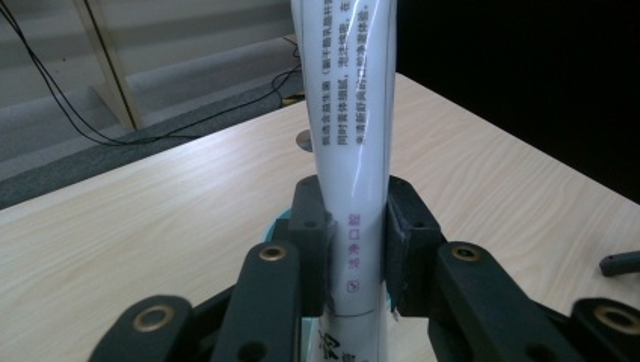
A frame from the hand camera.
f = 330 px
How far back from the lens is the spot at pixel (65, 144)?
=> 1309 mm
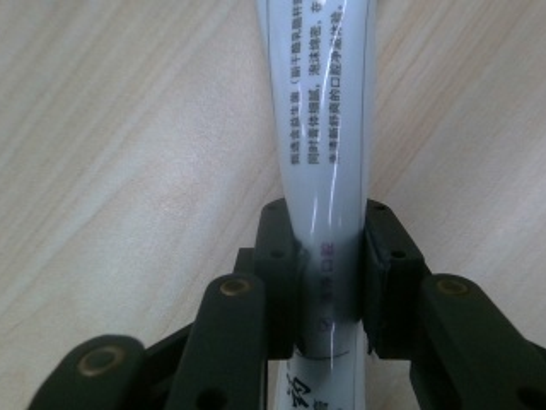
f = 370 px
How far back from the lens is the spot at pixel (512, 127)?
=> 119 mm
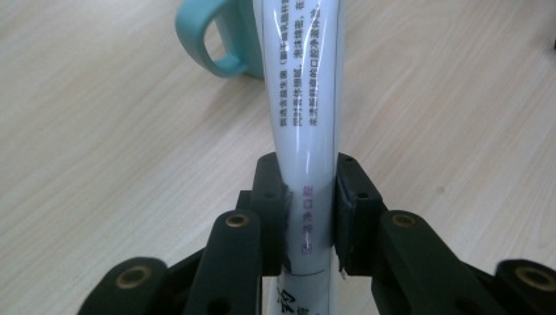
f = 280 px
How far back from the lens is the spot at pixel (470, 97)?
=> 240 mm
